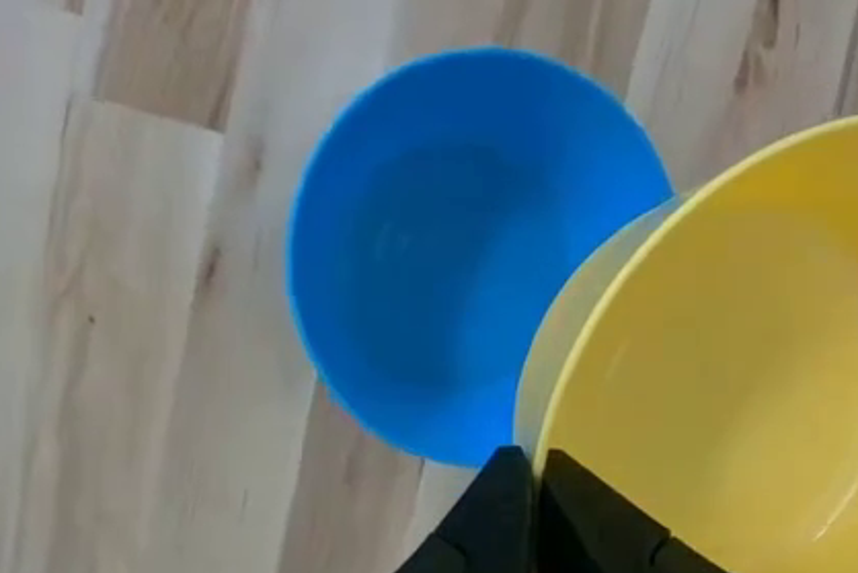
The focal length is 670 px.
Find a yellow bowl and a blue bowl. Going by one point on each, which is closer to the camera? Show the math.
Yellow bowl: pixel (824, 366), depth ≈ 15.1 cm
Blue bowl: pixel (487, 165), depth ≈ 22.9 cm
Compare the depths: 15.1 < 22.9
Closer to the camera: yellow bowl
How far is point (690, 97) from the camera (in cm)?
25.2
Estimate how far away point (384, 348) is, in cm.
22.9
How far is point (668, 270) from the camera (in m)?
0.131
